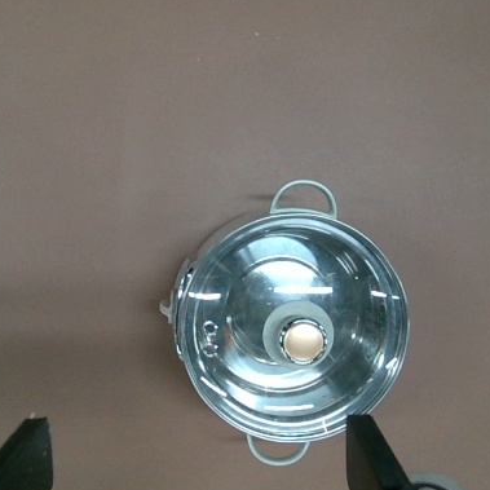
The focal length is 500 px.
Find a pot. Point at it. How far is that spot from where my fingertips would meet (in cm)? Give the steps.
Where the fingertips would meet: at (199, 424), depth ≈ 16.4 cm
Pot: at (292, 332), depth ≈ 48.9 cm
Ahead = object depth − fingertip depth = 48.9 − 16.4 = 32.5 cm
Right of the fingertips ≈ 7.0 cm
Down from the fingertips ≈ 2.9 cm
Total distance = √(ahead² + right² + down²) = √(32.5² + 7.0² + 2.9²) = 33.4 cm
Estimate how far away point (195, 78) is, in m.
0.633
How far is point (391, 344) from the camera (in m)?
0.556
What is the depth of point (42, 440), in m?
0.143
